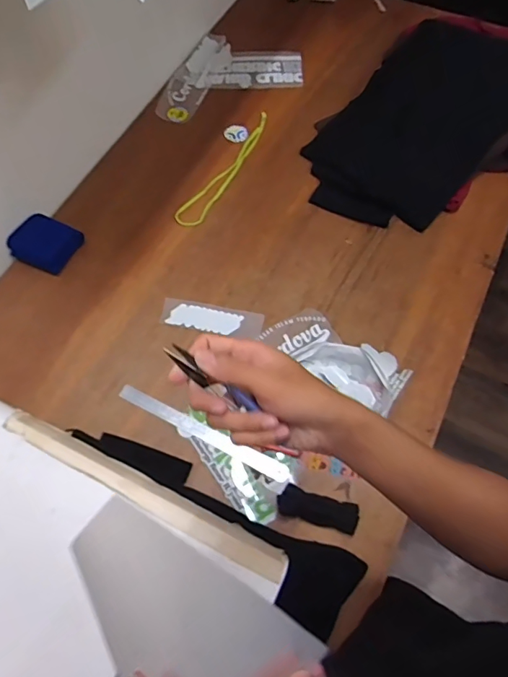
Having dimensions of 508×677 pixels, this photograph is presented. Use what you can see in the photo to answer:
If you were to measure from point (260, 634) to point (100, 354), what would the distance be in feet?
2.238

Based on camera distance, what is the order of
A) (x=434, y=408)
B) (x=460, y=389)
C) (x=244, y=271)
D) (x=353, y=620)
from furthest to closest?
(x=460, y=389) → (x=244, y=271) → (x=434, y=408) → (x=353, y=620)

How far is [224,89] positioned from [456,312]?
81.5 centimetres

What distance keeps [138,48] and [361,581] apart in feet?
3.979

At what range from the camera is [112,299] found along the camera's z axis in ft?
3.161

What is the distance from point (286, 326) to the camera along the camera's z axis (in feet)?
3.005

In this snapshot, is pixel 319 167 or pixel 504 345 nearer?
pixel 319 167

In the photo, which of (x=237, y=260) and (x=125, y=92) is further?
(x=125, y=92)

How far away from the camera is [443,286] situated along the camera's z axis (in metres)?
0.941

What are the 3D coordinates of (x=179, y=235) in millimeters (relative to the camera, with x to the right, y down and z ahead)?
(-161, -221, 1015)

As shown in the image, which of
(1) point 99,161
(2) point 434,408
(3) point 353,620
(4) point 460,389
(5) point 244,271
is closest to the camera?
(3) point 353,620

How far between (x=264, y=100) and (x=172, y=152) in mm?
287

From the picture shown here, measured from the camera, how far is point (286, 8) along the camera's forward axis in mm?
1342

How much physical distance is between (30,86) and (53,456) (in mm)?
740

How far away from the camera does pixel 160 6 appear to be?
1.136 metres

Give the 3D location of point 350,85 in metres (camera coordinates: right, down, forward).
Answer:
(0.241, -0.633, 1.179)

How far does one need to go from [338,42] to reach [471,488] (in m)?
1.258

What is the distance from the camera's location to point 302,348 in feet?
2.880

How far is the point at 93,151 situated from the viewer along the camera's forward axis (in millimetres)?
1097

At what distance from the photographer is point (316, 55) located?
1.247 m

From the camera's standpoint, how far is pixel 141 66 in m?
1.139

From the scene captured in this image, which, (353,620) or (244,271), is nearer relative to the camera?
(353,620)

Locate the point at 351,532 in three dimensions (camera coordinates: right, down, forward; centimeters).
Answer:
(15.5, 30.8, 74.8)
